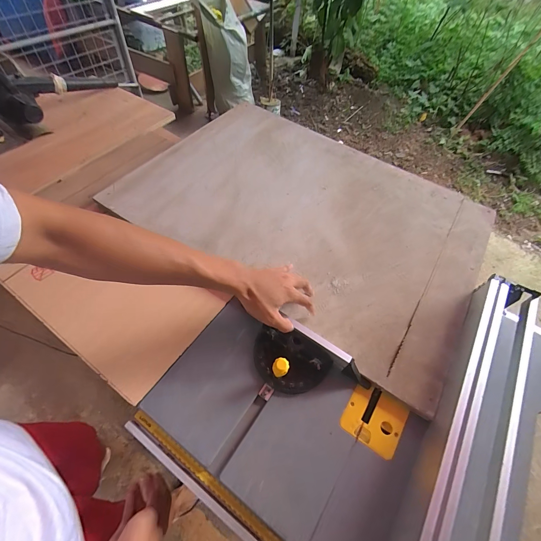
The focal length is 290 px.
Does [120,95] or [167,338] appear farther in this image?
[120,95]

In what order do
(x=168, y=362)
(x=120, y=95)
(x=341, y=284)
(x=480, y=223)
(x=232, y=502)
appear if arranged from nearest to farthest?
1. (x=232, y=502)
2. (x=168, y=362)
3. (x=341, y=284)
4. (x=480, y=223)
5. (x=120, y=95)

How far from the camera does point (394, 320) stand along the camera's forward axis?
56.7 centimetres

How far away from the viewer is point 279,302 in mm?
473

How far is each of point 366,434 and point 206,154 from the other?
2.545 feet

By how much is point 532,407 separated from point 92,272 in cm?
73.1

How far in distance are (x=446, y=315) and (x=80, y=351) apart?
708 millimetres

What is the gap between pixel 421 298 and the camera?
0.60 metres

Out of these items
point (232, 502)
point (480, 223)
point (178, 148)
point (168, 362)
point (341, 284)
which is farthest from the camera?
point (178, 148)

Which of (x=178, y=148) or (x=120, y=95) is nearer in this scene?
(x=178, y=148)

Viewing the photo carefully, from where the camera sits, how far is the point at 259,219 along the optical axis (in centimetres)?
69.4

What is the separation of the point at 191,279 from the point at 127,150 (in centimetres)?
65.8

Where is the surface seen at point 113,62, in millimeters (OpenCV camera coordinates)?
(-967, -1286, 1766)

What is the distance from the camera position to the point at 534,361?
54.2 cm

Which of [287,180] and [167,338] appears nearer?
[167,338]

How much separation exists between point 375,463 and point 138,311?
19.32 inches

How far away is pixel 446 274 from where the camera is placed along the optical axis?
25.06 inches

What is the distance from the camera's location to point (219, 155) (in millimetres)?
826

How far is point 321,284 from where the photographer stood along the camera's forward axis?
1.998 ft

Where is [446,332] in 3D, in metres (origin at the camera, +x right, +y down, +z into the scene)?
(0.344, 0.120, 0.560)

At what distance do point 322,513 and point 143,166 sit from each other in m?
0.85

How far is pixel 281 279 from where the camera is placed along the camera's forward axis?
0.49 m

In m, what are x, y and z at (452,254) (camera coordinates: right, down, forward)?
(0.429, -0.037, 0.673)
